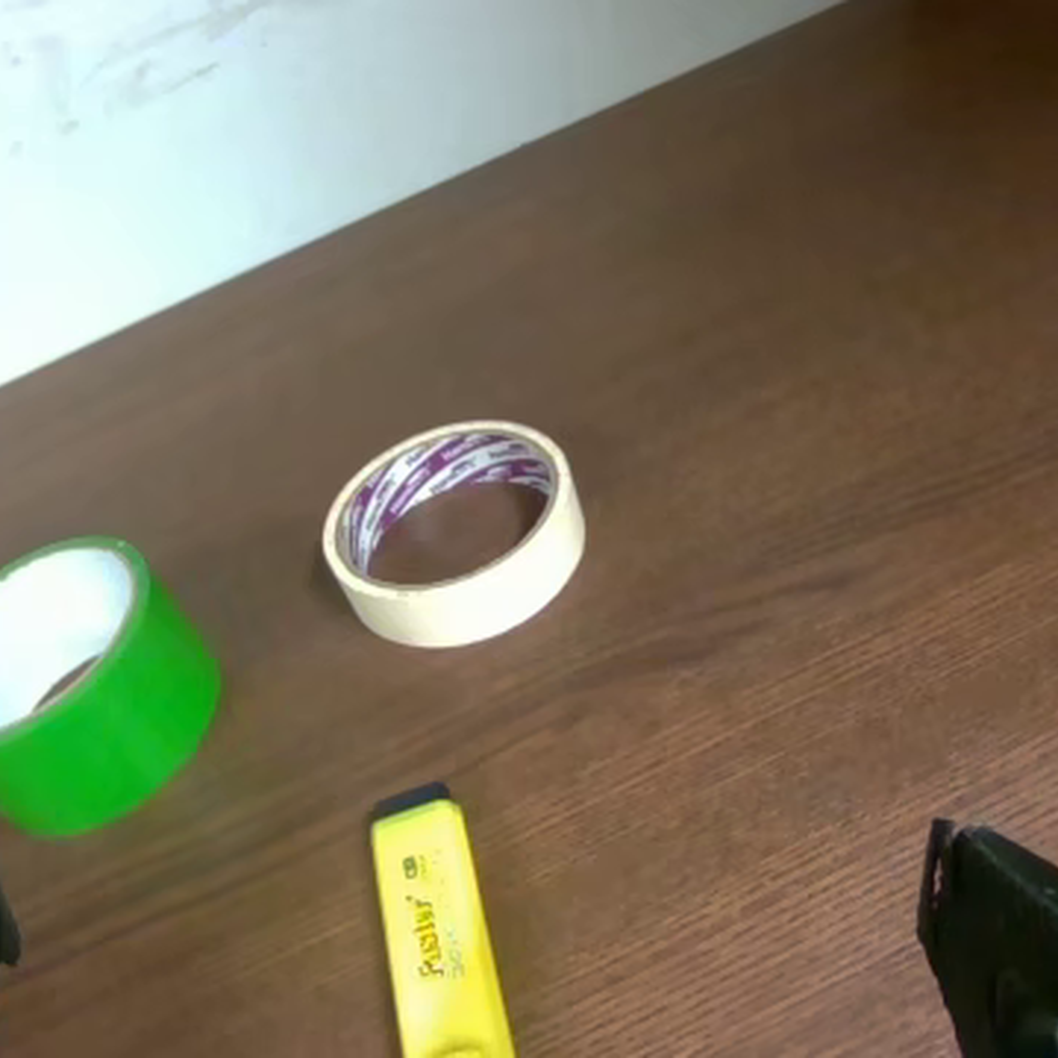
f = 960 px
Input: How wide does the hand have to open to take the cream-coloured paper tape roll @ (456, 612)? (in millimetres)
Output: 85 mm
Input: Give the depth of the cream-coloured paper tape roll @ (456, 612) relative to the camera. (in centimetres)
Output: 31.1 cm
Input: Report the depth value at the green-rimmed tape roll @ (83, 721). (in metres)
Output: 0.284 m
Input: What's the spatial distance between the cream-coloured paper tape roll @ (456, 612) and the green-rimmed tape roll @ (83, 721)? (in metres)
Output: 0.118 m
